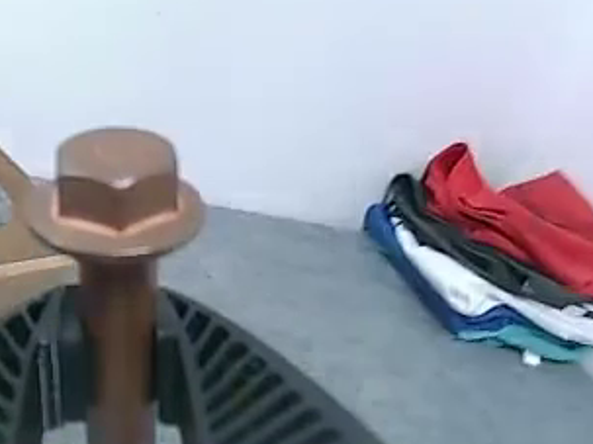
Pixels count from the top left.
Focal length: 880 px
### Looking at this photo, what's the depth of the spot at (12,42)? Use cm. No need to be exact. Leave out the unit.
51

### How far off is the spot at (590,337) from the copper bolt @ (114,202)? Use cm. No need to be exact. Leave out the unit.
69

### camera to the spot at (547,186) longer than camera to the copper bolt @ (114,202)?
yes

### In this picture, how far from the camera is the spot at (590,337)? Use cm. No need to be exact. Leave out the unit.
74

### Tell me the distance from the viewpoint to the spot at (149,184). Use cm. No need to be exact. Leave out the unit.
10

### Estimate depth: the spot at (550,276). Use cm. No need to be exact. Leave out the unit.
74

### the depth at the spot at (351,311)? Use cm. No need to be exact. Leave out the unit.
65

